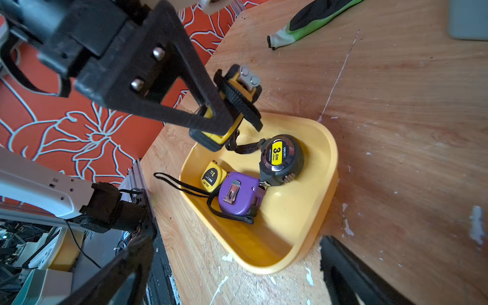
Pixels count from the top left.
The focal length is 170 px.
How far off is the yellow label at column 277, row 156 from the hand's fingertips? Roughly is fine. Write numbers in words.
Fifteen centimetres
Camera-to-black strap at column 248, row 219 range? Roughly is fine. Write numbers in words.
Twenty-three centimetres
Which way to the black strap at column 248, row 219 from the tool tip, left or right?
Right
